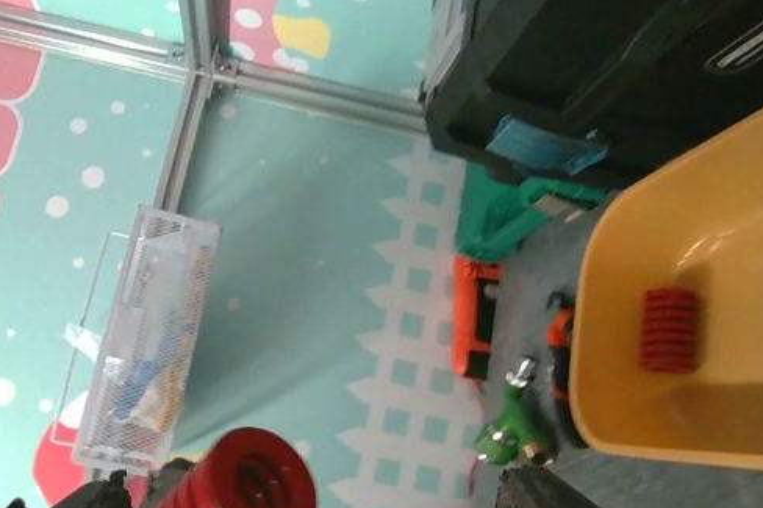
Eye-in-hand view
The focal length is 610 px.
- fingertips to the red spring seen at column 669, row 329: 35.9 cm
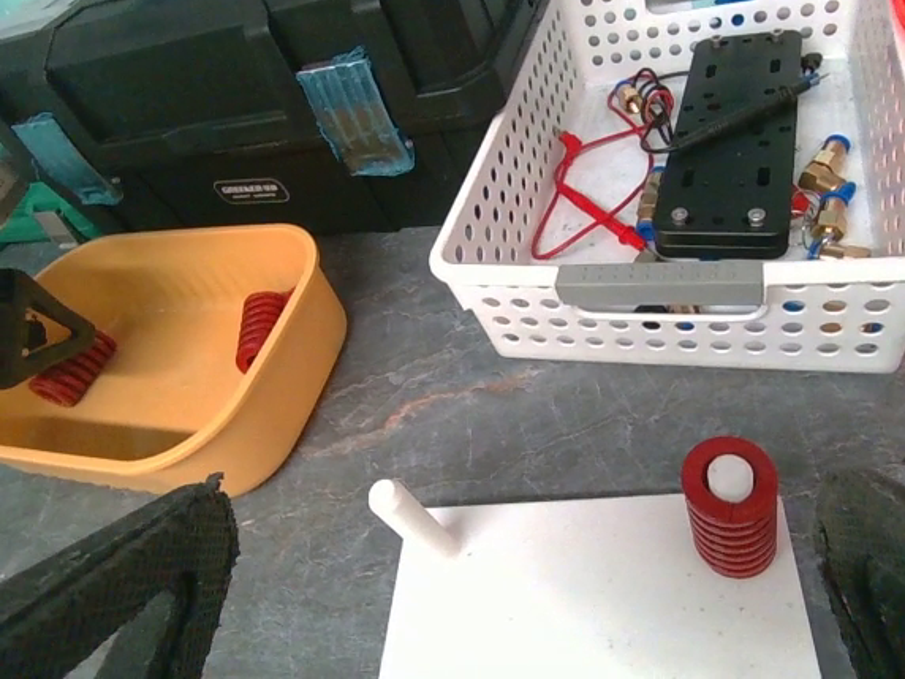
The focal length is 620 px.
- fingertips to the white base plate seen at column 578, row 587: 16.4 cm
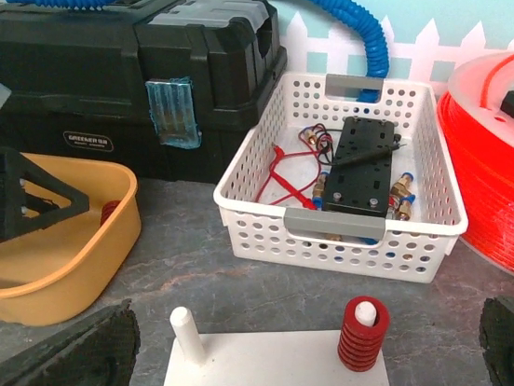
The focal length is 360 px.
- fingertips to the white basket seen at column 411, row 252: 22.9 cm
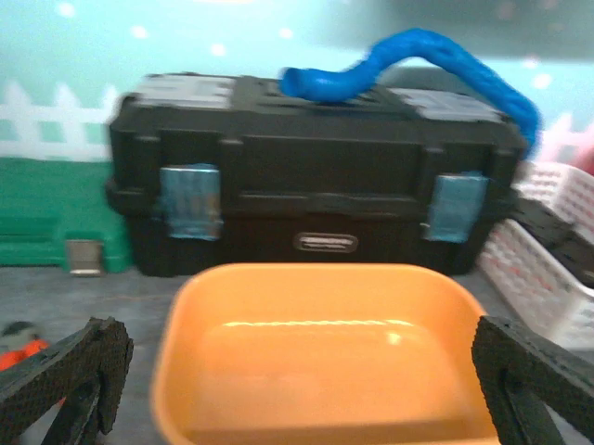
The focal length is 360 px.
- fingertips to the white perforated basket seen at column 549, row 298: 33.4 cm
